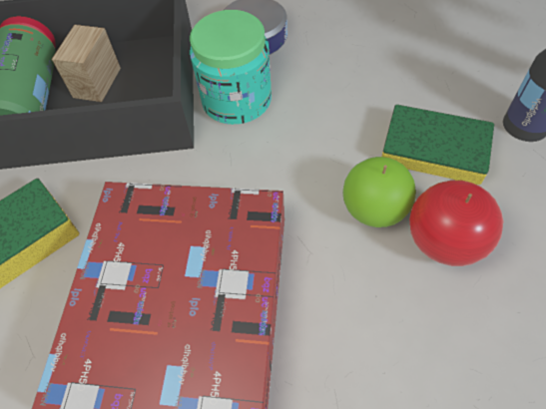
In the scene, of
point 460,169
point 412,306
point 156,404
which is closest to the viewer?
point 156,404

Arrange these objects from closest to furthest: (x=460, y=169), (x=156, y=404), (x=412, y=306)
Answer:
(x=156, y=404)
(x=412, y=306)
(x=460, y=169)

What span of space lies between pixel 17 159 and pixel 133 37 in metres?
0.23

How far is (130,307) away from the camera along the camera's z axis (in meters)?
0.39

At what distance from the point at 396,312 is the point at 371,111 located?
23.8cm

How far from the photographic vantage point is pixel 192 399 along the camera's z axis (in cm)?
35.1

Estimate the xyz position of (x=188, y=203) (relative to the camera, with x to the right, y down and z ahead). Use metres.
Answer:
(-0.077, -0.001, 0.441)

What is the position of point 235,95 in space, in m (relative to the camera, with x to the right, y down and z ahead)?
(-0.040, -0.115, 0.514)

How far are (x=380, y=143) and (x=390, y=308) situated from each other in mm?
188

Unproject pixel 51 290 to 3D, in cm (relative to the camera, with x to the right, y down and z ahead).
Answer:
(-21.2, 8.3, 46.0)

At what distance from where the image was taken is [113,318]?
38.6cm

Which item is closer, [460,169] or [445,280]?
[445,280]

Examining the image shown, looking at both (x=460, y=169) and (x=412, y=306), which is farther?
(x=460, y=169)

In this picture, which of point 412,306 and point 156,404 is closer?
point 156,404

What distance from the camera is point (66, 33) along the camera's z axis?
623 mm

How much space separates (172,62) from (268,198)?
0.908 feet

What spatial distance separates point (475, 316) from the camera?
432 mm

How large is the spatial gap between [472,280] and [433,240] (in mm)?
68

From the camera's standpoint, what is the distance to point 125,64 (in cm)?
61.8

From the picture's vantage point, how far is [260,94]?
0.53 m

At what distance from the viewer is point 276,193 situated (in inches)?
17.42

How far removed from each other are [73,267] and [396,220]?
313mm

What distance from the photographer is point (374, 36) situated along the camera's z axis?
0.63 meters
